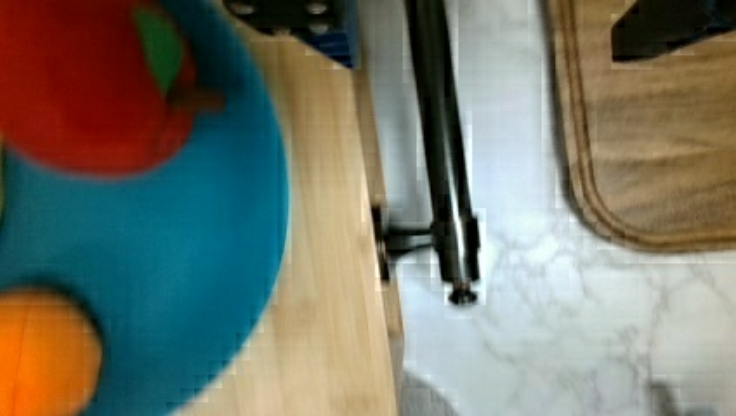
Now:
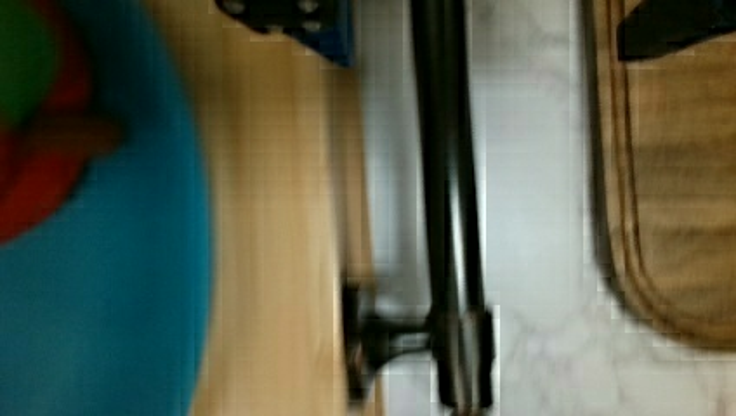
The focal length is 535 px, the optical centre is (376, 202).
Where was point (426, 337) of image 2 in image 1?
[429, 237]
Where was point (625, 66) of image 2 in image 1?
[576, 42]
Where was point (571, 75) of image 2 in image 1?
[535, 48]
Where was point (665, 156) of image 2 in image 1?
[608, 106]
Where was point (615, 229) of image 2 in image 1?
[573, 164]
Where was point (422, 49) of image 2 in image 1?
[417, 34]
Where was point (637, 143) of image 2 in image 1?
[589, 99]
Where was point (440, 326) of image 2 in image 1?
[439, 230]
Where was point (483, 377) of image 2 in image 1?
[471, 259]
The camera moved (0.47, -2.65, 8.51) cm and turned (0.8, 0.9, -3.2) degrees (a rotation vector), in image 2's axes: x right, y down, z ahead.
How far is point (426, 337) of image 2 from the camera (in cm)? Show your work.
Same point in image 1: (429, 237)
Lens distortion: small
Corrected for the turn = (429, 237) rotated by (-0.8, -0.9, 3.2) degrees = (418, 247)
Shift in y = 247 − 337 = -90 px
Pixels from centre = 247 − 202 = 45 px
Depth = (focal length × move down − pixels from centre × move ahead) / shift = (535 × (-2.65) − 45 × 8.51) / (-90) = (-1417.75 − 382.95) / (-90) = -1800.7 / (-90) = 20.0 cm
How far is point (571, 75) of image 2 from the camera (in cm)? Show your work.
Same point in image 1: (535, 48)
Lens distortion: small
Corrected for the turn = (535, 48) rotated by (-0.8, -0.9, 3.2) degrees = (533, 66)
Shift in x = 533 − 571 = -38 px
Pixels from centre = 533 − 376 = 157 px
Depth = (focal length × move right − pixels from centre × move ahead) / shift = (535 × 0.47 − 157 × 8.51) / (-38) = (251.45 − 1336.07) / (-38) = -1084.62 / (-38) = 28.5 cm
